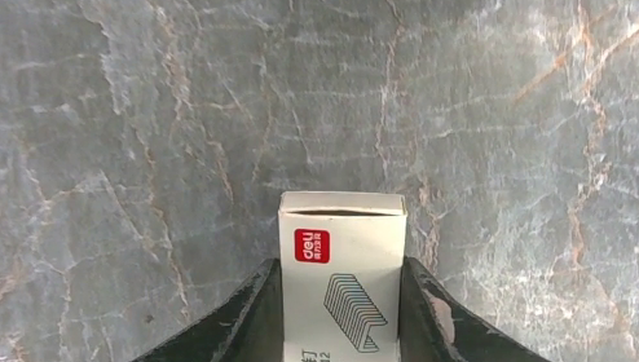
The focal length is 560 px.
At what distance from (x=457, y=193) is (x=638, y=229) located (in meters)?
0.057

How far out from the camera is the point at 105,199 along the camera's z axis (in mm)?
195

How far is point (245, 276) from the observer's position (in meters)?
0.190

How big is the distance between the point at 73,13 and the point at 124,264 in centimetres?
8.6

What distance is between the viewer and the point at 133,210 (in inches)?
7.63

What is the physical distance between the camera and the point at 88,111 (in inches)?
7.60

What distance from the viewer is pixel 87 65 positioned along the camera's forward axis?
7.54 inches

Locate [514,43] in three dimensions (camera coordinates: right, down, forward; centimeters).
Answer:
(6.0, -4.2, 17.0)

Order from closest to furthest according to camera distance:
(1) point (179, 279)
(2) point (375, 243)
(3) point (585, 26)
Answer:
1. (2) point (375, 243)
2. (3) point (585, 26)
3. (1) point (179, 279)

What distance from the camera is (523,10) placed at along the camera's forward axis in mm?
168

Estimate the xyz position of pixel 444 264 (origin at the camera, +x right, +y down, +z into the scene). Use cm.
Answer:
(4.1, 2.7, 17.9)

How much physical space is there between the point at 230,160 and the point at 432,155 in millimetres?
66

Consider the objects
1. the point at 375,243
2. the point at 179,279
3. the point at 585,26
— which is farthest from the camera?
the point at 179,279

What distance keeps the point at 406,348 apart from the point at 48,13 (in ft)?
0.525

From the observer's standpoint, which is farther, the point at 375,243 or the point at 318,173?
the point at 318,173

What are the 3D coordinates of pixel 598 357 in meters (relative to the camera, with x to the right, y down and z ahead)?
(0.090, 0.057, 0.174)

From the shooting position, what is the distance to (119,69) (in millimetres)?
190

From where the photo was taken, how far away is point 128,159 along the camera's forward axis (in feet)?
0.631

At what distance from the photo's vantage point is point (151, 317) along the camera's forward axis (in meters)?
0.197

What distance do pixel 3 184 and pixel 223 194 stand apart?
0.261 ft

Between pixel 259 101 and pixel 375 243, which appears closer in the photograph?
pixel 375 243

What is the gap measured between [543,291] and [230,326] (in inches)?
4.64
